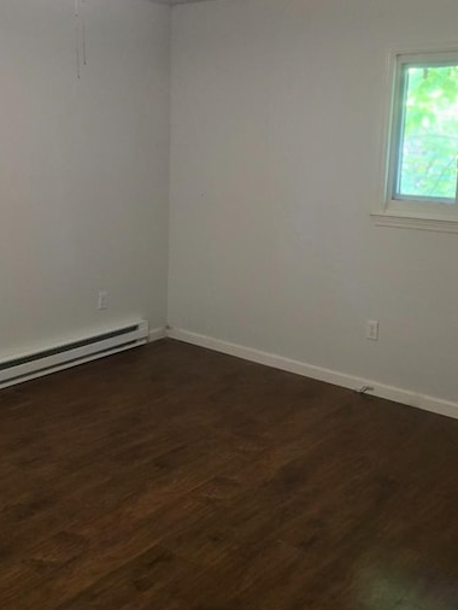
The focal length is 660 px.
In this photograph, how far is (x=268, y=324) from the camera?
179 inches

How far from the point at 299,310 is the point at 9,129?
2.13 m

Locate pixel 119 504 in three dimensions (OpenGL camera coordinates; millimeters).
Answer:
(-463, -841, -2827)

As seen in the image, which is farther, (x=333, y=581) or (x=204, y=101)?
(x=204, y=101)

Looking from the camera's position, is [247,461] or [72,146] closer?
[247,461]

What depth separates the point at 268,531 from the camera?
270 cm

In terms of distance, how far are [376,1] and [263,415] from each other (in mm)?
2418

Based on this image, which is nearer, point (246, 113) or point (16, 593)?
point (16, 593)

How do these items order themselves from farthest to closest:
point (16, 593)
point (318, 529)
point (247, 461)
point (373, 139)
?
point (373, 139) > point (247, 461) > point (318, 529) > point (16, 593)

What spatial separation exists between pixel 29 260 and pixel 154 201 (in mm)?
1121

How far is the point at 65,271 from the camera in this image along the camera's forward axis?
4.27 metres

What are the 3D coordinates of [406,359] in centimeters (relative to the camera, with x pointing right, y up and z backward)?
(105, -32, -397)

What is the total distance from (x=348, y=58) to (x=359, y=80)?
5.8 inches

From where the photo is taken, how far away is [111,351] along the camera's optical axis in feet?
15.2

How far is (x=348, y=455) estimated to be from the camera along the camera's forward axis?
334cm

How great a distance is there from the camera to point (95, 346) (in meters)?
4.49

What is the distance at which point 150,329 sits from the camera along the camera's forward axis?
16.3 feet

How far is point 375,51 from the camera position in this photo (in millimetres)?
3751

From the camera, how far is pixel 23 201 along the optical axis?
12.9 feet

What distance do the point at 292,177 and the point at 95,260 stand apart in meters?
1.43

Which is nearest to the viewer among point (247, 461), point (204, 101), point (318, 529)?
point (318, 529)

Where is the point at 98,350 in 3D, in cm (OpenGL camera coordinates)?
(-90, -31, -452)

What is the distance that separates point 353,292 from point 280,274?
1.77 ft
